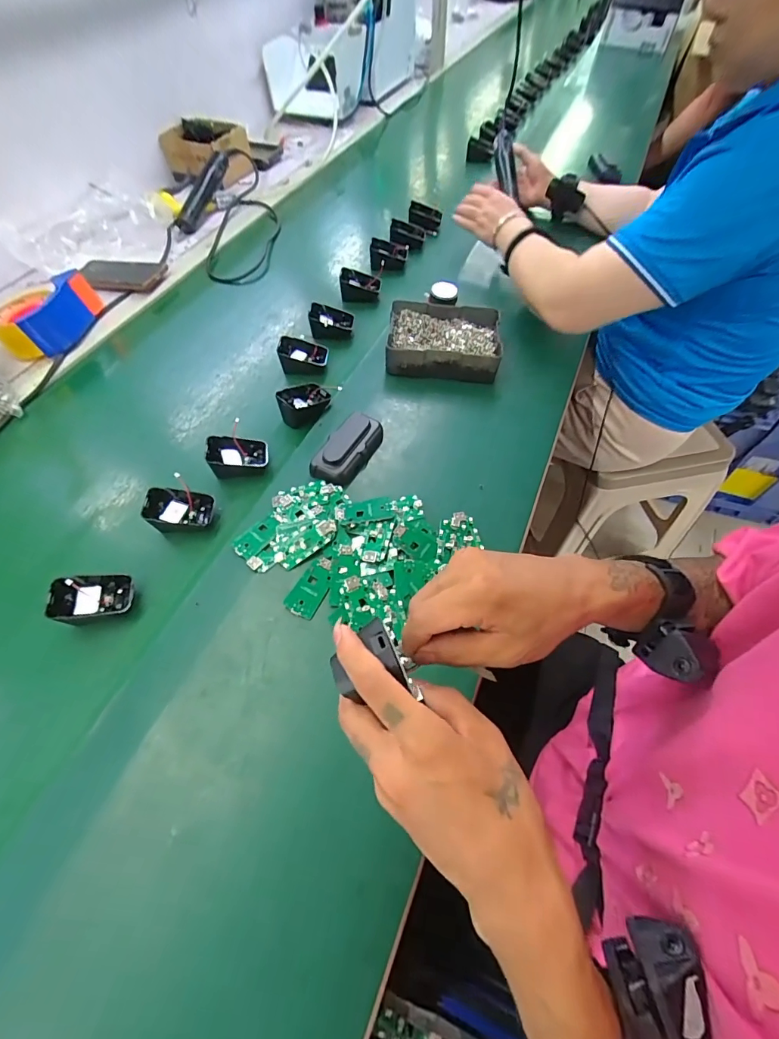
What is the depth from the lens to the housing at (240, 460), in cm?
51.9
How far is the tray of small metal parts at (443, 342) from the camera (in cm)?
63.1
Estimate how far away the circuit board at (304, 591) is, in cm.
43.6
